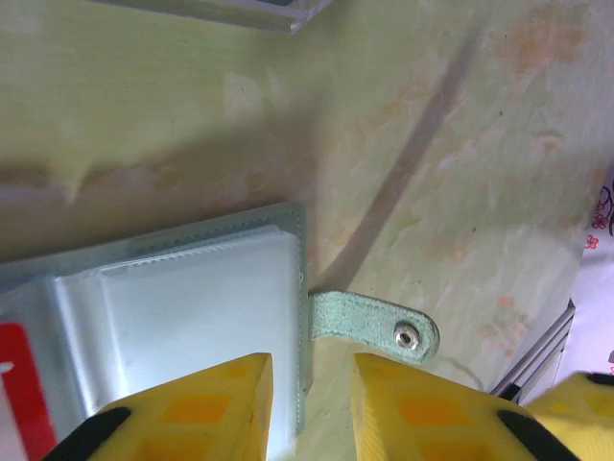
Q1. From the wrist camera view, how far is the red credit card located at (17, 374) from the fingertips?
(A) 1.3 inches
(B) 0.7 inches
(C) 2.6 inches
A1. C

